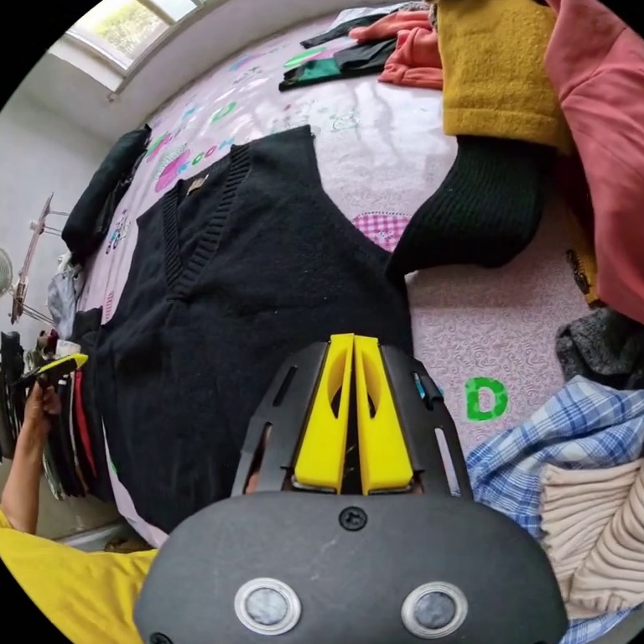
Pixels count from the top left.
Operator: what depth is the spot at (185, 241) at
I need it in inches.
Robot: I'd estimate 11.5 inches.
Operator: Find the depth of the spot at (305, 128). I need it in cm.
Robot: Its depth is about 25.4 centimetres.
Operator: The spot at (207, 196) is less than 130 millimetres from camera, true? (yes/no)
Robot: no
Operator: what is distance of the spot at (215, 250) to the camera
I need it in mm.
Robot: About 257 millimetres.
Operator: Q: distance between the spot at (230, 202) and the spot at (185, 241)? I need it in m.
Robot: Somewhere around 0.087 metres.
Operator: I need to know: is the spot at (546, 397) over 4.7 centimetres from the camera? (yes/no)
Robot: yes
